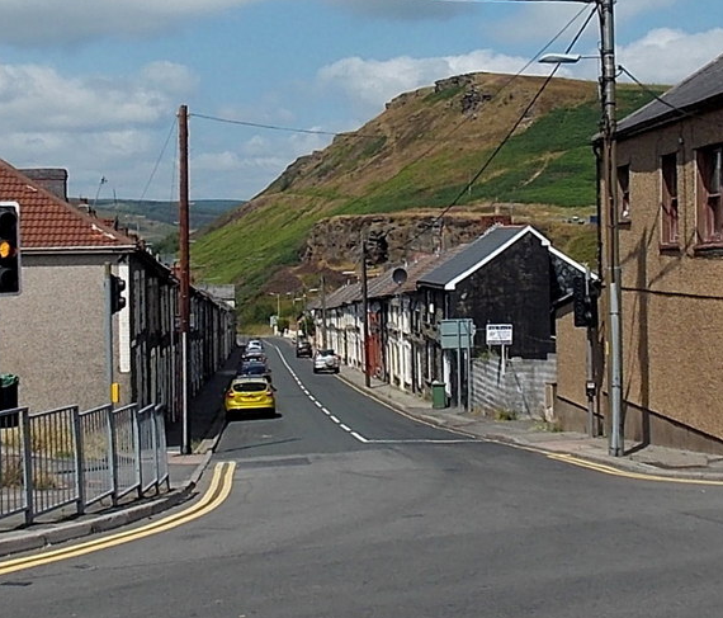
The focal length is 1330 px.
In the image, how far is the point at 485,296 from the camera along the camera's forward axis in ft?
175

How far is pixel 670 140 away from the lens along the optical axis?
1018 inches

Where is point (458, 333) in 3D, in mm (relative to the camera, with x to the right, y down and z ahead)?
(3380, 840, 46252)

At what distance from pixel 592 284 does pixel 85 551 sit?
61.5 ft

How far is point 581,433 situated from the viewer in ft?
113

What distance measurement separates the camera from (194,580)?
1066 centimetres

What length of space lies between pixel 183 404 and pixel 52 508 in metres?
19.0

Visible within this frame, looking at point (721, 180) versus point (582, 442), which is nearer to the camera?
point (721, 180)

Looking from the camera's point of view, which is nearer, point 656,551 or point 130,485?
point 656,551

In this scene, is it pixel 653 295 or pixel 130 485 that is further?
pixel 653 295

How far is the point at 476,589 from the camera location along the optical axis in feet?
32.4

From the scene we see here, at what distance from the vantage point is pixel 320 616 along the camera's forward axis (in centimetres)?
895

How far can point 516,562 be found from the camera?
11194 mm

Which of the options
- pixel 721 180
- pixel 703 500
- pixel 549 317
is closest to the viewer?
pixel 703 500

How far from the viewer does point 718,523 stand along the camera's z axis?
44.4ft

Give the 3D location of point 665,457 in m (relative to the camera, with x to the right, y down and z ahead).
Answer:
(5.54, 2.71, 24.20)

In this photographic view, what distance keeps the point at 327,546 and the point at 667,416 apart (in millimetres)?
15263

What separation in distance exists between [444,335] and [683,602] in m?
37.2

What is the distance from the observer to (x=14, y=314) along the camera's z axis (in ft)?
113

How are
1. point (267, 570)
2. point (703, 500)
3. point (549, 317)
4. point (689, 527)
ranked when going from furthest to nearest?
point (549, 317), point (703, 500), point (689, 527), point (267, 570)

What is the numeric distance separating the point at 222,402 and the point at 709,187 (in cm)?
3593

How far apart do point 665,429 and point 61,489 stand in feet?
50.8

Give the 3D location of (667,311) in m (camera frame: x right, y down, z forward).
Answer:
(6.09, 0.05, 26.37)
